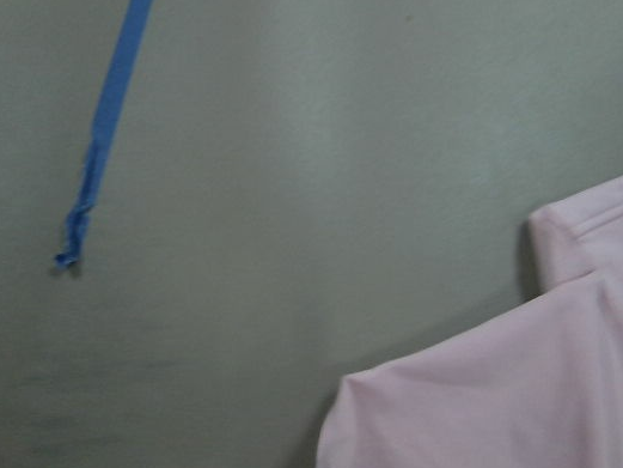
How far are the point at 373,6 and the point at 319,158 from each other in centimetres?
8.6

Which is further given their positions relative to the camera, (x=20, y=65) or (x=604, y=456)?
(x=20, y=65)

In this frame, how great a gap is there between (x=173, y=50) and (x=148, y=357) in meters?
0.13

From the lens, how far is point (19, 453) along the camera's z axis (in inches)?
6.93

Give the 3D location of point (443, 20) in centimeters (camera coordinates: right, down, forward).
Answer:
(6.2, -10.0, 26.1)

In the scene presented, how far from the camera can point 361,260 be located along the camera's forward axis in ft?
0.70

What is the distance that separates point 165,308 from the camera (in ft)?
0.65

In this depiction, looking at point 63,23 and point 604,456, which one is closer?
point 604,456

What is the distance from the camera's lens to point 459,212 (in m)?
0.23

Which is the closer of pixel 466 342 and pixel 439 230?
pixel 466 342

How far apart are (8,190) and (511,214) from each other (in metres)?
0.20

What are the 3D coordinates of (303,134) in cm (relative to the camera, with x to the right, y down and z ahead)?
(-0.4, -4.1, 23.1)

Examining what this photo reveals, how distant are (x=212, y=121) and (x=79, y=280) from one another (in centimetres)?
8.2

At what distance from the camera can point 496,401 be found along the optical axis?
0.20m

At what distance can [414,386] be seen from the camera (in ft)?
0.64

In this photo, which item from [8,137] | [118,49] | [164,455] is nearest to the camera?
[164,455]

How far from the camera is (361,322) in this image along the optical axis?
20.4 cm

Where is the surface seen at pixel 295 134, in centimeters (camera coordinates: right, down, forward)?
(-0.6, -4.1, 23.1)

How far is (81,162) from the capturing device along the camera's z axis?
216 millimetres

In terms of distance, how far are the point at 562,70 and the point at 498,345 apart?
0.14 metres

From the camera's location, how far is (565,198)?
23.3 cm

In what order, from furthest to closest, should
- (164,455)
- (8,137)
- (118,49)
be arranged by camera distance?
(118,49) → (8,137) → (164,455)
